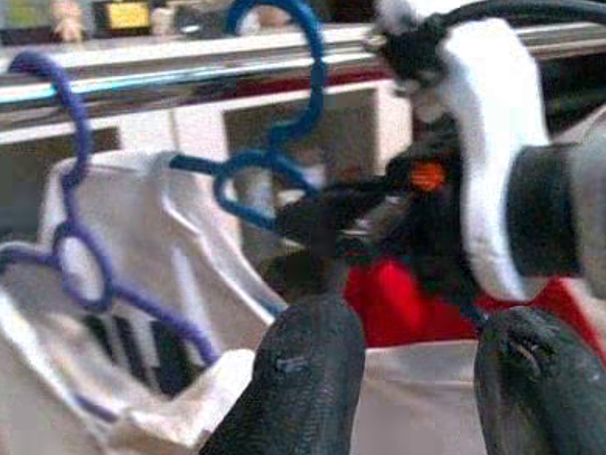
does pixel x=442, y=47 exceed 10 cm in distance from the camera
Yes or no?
yes

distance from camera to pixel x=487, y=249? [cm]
approx. 20.2 cm

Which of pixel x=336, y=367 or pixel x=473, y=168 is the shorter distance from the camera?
pixel x=336, y=367

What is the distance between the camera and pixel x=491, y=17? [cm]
approx. 19.5 cm

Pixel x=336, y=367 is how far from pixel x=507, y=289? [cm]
approx. 14.7 cm

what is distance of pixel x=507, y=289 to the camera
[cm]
approx. 20.8 cm

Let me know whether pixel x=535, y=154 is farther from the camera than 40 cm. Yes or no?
no

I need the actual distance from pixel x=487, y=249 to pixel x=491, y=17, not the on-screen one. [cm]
approx. 7.2 cm

